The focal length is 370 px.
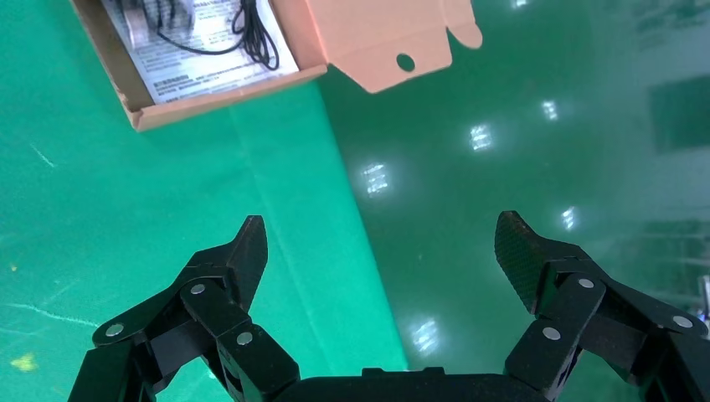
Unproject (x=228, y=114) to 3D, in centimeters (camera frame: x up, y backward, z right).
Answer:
(8.7, -35.0, -12.3)

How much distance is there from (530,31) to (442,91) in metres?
0.21

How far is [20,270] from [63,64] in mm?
156

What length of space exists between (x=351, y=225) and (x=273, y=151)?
124 millimetres

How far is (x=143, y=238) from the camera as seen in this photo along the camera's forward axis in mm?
304

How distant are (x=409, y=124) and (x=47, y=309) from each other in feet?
1.34

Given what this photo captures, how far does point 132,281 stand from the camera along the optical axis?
298mm

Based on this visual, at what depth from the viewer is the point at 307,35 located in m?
0.38

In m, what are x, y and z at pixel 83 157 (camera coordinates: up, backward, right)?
(0.037, -0.282, -0.213)

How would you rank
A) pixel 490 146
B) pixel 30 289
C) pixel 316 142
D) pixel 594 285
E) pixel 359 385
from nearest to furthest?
pixel 359 385 → pixel 594 285 → pixel 30 289 → pixel 316 142 → pixel 490 146

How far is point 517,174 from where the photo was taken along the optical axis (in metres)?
0.59

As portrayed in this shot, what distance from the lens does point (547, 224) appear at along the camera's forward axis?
2.032ft

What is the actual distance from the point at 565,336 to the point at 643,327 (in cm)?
2.6

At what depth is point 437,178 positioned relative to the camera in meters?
0.51

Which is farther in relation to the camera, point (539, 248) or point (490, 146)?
point (490, 146)

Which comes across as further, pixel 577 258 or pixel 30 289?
pixel 30 289

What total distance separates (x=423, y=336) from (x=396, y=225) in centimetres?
15.8

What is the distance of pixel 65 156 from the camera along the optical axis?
27.5 cm

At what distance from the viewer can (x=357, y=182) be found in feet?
1.43

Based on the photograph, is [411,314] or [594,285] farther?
[411,314]

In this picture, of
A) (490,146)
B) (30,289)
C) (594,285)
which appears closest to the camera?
(594,285)

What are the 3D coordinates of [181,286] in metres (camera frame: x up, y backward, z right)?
(-0.023, -0.103, -0.050)

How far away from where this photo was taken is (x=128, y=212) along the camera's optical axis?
299 mm
